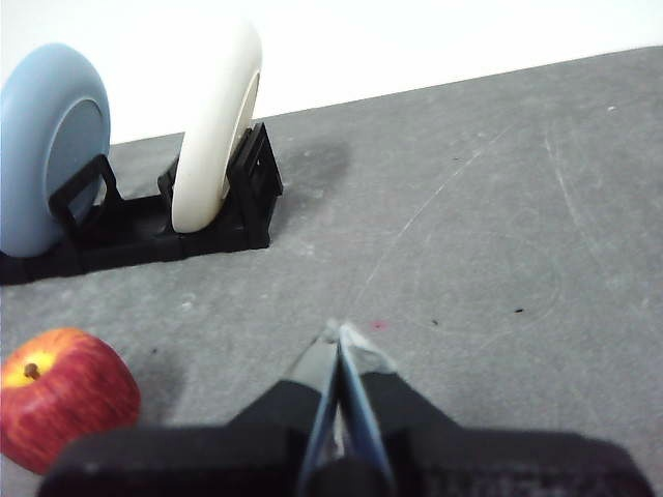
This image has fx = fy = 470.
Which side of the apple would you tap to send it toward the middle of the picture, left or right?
Left
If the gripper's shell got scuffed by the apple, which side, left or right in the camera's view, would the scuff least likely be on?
Right
